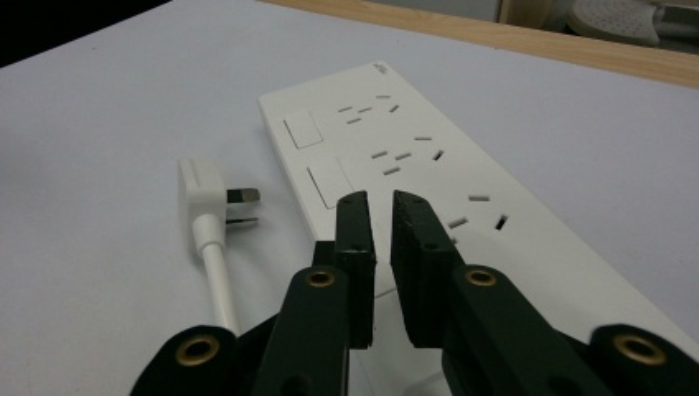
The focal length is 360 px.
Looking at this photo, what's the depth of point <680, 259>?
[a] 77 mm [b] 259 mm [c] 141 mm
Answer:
c
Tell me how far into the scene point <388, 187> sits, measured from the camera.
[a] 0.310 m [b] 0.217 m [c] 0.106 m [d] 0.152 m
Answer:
d
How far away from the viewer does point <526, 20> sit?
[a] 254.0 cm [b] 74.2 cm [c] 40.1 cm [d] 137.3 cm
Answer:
d
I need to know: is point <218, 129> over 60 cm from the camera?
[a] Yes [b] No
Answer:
b
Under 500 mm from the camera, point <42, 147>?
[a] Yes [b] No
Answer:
a
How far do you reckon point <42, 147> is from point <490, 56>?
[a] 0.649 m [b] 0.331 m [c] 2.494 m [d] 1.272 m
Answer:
b
